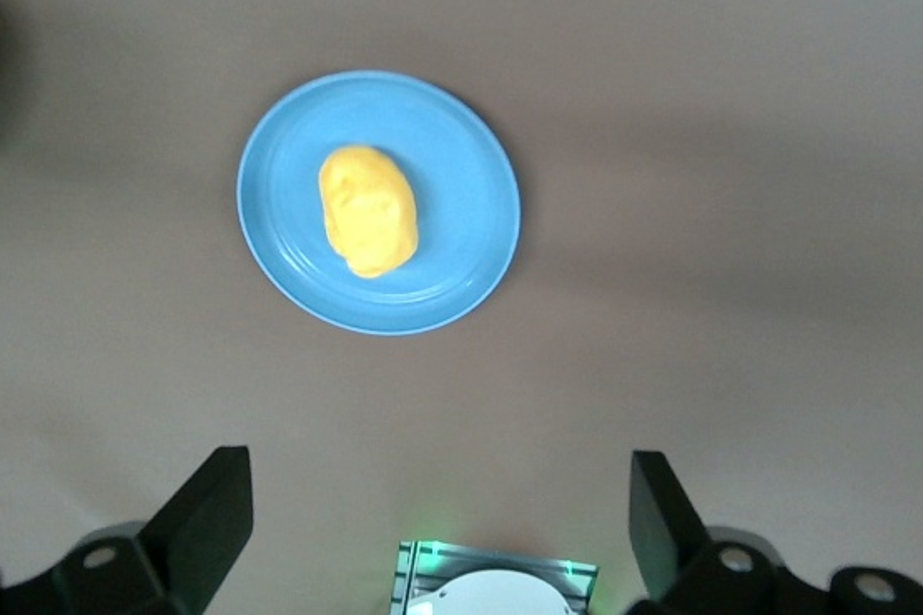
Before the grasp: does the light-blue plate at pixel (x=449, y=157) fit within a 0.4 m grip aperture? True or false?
True.

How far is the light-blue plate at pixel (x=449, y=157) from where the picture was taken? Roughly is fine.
Roughly 44 cm.

